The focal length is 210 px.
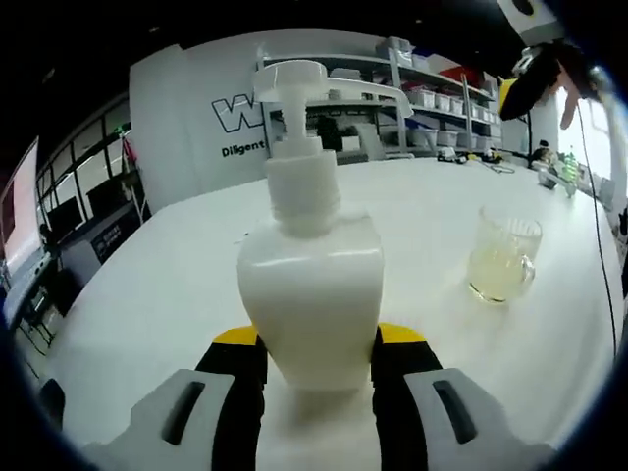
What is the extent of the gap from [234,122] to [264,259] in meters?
2.68

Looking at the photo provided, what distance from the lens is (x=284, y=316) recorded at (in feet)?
0.25

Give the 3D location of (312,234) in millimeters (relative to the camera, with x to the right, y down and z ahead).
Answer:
(-2, -1, 82)

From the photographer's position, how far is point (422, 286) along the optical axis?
0.21 metres

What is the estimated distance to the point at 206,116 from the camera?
6.397ft

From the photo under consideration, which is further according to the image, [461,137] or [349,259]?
[461,137]

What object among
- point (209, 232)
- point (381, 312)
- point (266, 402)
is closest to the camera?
point (266, 402)

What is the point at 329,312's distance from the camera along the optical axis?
7.4 centimetres

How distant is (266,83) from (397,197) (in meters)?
0.47

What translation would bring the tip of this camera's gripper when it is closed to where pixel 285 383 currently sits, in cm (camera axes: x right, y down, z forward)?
(-2.4, 6.4, 0.8)

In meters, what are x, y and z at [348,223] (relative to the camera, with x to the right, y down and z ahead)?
(0.013, -0.005, 0.087)

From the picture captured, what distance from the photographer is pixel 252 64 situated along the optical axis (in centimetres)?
183.7

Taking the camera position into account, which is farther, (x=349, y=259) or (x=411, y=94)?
(x=411, y=94)

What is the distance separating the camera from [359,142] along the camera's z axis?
234.4 centimetres

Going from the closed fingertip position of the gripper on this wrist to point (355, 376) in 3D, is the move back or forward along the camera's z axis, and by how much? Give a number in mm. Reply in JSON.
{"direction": "back", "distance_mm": 20}

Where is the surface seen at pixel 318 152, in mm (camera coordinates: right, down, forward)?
(0, -32, 76)

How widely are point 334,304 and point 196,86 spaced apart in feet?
9.45

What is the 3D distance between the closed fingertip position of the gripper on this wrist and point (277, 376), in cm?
7.1

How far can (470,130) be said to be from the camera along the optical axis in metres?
2.33

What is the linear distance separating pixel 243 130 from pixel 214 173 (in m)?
0.65

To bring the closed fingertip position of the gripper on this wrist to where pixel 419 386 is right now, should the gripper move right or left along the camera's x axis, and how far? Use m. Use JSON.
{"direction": "right", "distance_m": 0.036}

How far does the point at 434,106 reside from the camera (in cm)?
213.7

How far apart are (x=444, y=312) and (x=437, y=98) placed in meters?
3.19

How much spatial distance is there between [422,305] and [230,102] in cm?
274.9

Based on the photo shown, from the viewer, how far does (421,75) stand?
1.93 meters

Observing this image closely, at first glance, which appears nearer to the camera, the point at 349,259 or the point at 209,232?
the point at 349,259

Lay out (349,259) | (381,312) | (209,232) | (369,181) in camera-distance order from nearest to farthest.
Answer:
(349,259) < (381,312) < (209,232) < (369,181)
